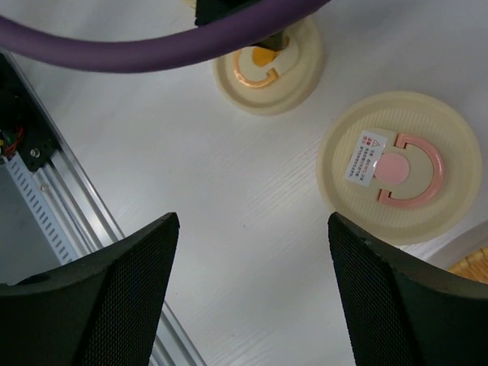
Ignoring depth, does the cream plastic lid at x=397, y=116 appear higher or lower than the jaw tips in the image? Higher.
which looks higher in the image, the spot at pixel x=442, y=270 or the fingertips The fingertips.
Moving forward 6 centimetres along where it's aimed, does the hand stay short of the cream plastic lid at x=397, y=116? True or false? True.
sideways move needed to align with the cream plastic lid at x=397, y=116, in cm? Right 10.7 centimetres.
